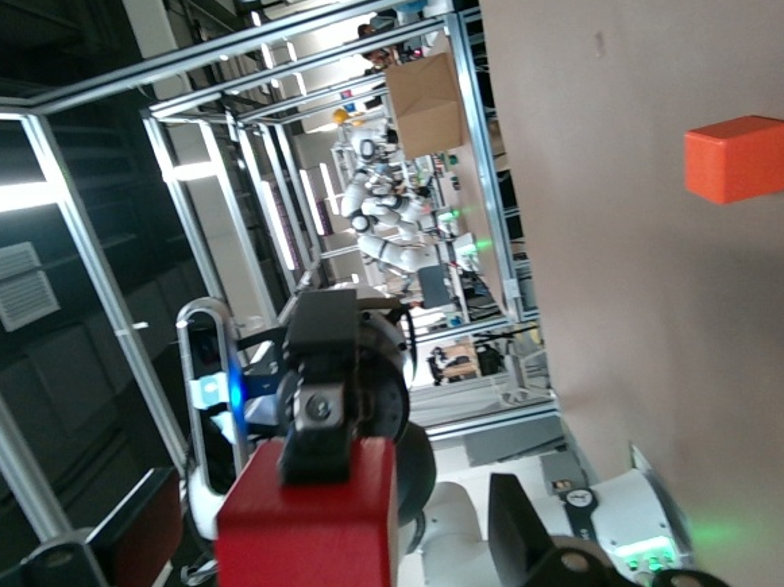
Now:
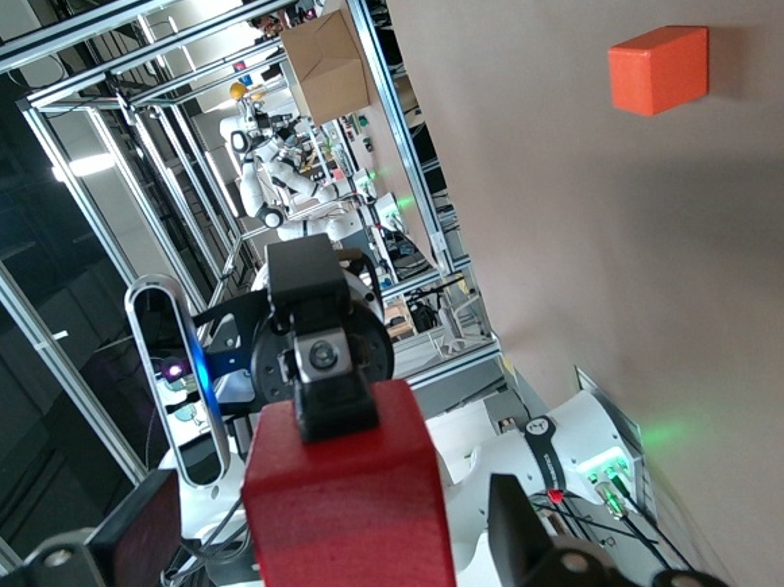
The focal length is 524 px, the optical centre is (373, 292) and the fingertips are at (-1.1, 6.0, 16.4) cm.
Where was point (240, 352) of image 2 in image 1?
[274, 379]
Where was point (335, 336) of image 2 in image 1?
[334, 391]
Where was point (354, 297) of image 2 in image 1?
[380, 348]
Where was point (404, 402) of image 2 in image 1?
[379, 464]
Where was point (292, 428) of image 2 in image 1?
[274, 469]
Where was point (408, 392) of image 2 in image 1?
[389, 453]
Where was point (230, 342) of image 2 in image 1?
[272, 365]
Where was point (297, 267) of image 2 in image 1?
[314, 322]
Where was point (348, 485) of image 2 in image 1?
[308, 532]
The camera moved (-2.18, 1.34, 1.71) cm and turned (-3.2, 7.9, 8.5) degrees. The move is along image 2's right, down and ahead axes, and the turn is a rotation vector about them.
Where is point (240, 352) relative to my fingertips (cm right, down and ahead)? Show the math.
In image 1: (274, 379)
Lens distortion: small
With the camera's turn undone = (274, 379) rotated by (3.2, -7.9, -8.5) degrees = (211, 371)
Shift in x = 211 - 240 = -29 px
Pixels from centre = 211 - 373 = -162 px
Depth = (focal length * move right - pixels from centre * move ahead) / shift = (524 * (-2.18) - (-162) * 1.71) / (-29) = (-1142.32 - (-277.02)) / (-29) = -865.3 / (-29) = 29.8 cm
Right of the camera = (x - centre x) * depth / focal length = (240 - 373) * 29.8 / 524 = -7.6 cm
Down from the camera = (y - centre y) * depth / focal length = (352 - 292) * 29.8 / 524 = 3.4 cm
Offset = (right, down, depth) - fingertips = (-7.6, 3.4, 29.8) - (-1.1, 6.0, 16.4) = (-6.5, -2.6, 13.4) cm
If I closed now, would that point be between the fingertips? no
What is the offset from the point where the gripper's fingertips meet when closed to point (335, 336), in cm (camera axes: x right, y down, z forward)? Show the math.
In image 1: (334, 391)
Lens distortion: small
With the camera's turn undone = (334, 391) rotated by (3.2, -7.9, -8.5) degrees = (274, 373)
Shift in x = 274 - 335 = -61 px
Pixels from centre = 274 - 373 = -99 px
Depth = (focal length * move right - pixels from centre * move ahead) / shift = (524 * (-2.18) - (-99) * 1.71) / (-61) = (-1142.32 - (-169.29)) / (-61) = -973.03 / (-61) = 16.0 cm
Right of the camera = (x - centre x) * depth / focal length = (335 - 373) * 16.0 / 524 = -1.2 cm
Down from the camera = (y - centre y) * depth / focal length = (336 - 292) * 16.0 / 524 = 1.3 cm
Offset = (right, down, depth) - fingertips = (-1.2, 1.3, 16.0) - (-1.1, 6.0, 16.4) = (-0.1, -4.7, -0.4) cm
If I closed now, would that point be between the fingertips? no
